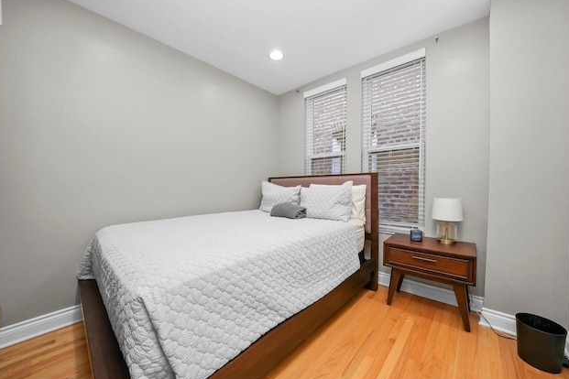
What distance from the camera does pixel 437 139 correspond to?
212cm

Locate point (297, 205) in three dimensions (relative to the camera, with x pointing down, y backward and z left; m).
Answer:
(0.17, -2.38, -0.14)

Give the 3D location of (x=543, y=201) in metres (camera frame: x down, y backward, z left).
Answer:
(0.09, -1.49, -1.76)

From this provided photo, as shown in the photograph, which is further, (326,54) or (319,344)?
(326,54)

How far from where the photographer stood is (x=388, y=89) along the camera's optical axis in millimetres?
2437

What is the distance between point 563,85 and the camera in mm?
1439

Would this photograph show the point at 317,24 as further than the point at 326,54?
No

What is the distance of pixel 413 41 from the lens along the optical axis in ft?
7.39

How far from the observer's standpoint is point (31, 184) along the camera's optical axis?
5.41ft

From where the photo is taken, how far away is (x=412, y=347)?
4.85 feet

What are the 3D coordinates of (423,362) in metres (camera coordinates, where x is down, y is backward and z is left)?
(1.06, -1.35, -0.86)

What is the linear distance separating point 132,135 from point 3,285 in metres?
1.42

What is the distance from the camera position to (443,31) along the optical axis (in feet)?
6.88

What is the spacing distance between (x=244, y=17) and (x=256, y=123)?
1400 mm

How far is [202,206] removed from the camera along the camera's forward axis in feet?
8.70

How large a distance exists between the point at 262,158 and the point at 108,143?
1836 millimetres

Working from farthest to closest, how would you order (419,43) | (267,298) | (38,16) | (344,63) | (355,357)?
(344,63)
(419,43)
(38,16)
(355,357)
(267,298)

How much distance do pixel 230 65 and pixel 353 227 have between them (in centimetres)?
238

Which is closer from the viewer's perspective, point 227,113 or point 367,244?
point 367,244

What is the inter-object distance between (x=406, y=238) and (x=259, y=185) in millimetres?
2024

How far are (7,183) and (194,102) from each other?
5.45ft

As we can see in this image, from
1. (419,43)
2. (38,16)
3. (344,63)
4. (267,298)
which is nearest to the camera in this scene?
(267,298)

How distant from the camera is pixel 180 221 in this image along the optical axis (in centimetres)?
205
